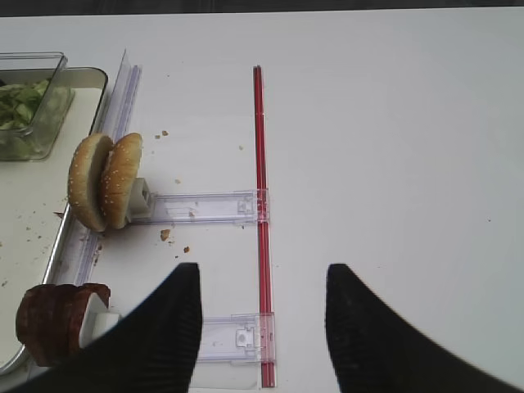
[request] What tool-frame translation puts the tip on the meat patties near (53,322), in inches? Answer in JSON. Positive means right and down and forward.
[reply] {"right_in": -5.6, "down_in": 4.8, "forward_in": 4.6}
